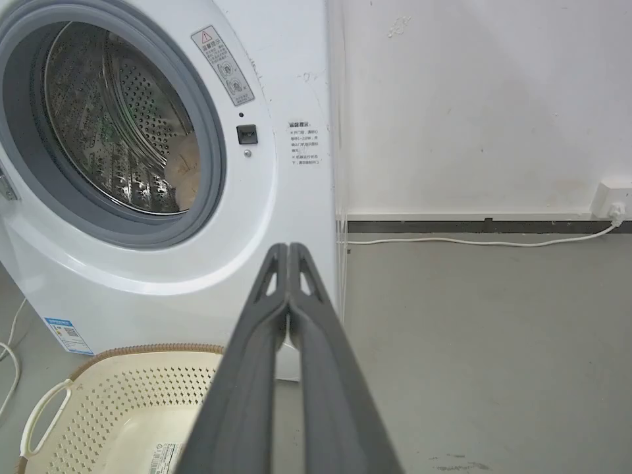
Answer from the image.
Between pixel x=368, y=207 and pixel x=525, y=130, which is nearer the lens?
pixel x=525, y=130
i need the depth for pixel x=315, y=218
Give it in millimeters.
390 mm
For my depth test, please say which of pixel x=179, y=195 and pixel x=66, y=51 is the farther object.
pixel x=179, y=195
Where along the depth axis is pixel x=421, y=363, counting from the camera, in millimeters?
654 mm
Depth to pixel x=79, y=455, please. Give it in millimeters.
464 mm
